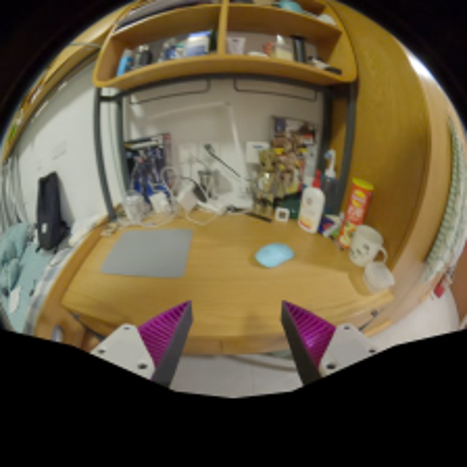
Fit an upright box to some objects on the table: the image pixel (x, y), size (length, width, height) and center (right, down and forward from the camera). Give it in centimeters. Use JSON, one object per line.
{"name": "blue computer mouse", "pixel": [274, 255], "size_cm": [10.2, 5.0, 3.2], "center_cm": [10.8, 5.7, 46.0]}

